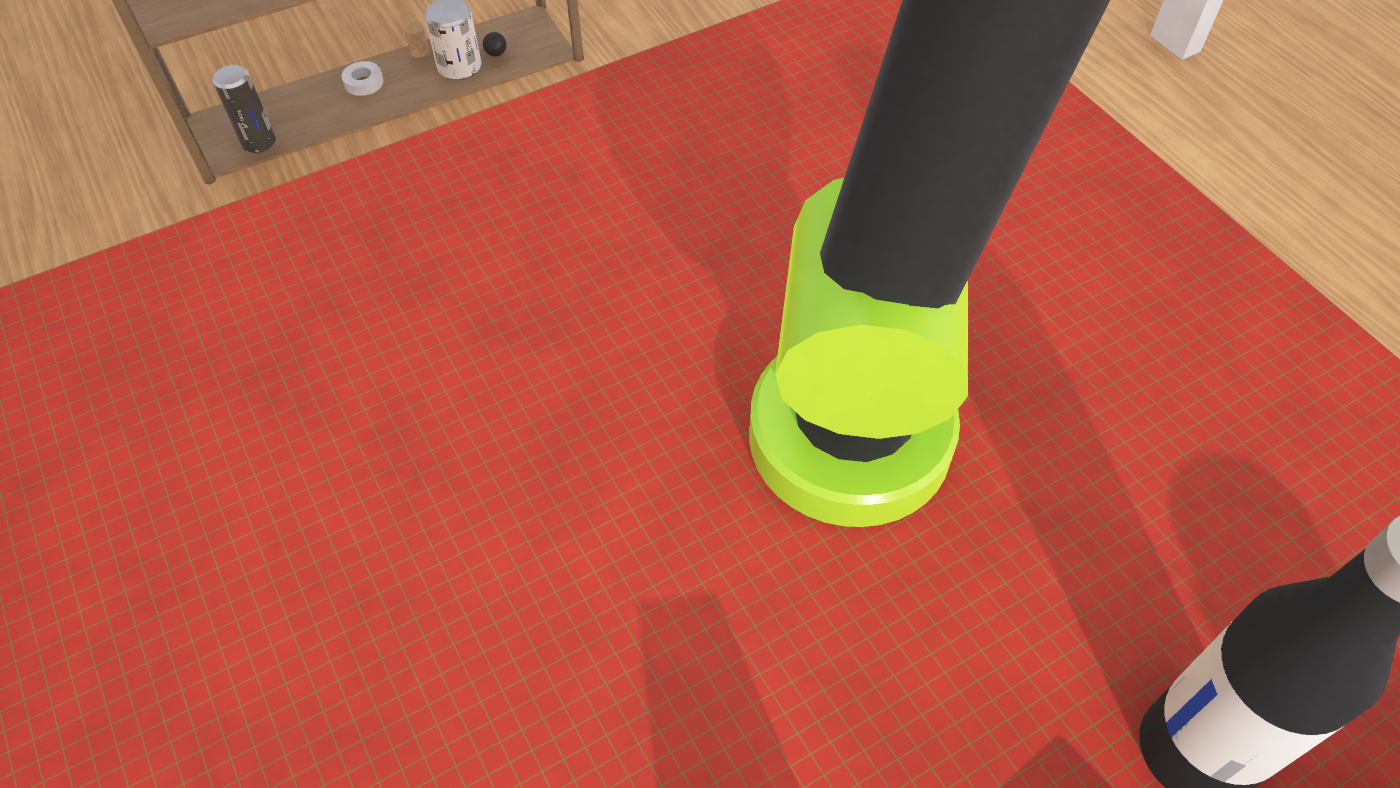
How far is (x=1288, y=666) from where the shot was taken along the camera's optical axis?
45.3 cm

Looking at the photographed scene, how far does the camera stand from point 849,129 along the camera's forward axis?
34.07 inches

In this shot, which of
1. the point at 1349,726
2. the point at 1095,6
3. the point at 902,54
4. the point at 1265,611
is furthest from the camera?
the point at 1349,726

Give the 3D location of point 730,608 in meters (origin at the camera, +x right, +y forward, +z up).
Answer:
(0.018, 0.632, -0.124)

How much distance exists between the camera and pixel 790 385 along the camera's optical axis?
1.865ft

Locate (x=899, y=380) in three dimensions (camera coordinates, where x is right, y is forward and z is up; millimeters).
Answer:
(100, 552, 7)

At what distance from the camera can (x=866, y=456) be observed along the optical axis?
643 millimetres

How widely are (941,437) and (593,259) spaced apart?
28.4 cm

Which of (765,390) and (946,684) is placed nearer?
(946,684)

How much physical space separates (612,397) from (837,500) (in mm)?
170

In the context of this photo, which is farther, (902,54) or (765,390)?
(765,390)

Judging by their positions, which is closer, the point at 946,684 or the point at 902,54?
the point at 902,54

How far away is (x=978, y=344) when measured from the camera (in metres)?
0.742

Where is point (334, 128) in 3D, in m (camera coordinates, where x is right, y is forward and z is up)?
(-0.585, 1.757, 0.425)

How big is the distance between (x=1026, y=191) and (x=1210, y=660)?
421 millimetres

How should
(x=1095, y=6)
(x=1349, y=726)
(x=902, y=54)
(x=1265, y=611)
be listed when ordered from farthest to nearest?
(x=1349, y=726) → (x=1265, y=611) → (x=902, y=54) → (x=1095, y=6)

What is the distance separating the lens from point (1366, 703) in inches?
17.82

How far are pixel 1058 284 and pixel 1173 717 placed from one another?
330 millimetres

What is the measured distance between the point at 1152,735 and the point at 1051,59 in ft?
1.170

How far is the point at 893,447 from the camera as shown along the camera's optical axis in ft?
2.112

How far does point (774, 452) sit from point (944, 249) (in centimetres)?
19.6

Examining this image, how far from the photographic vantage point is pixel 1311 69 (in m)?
1.837

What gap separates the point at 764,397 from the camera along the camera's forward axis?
67.5cm
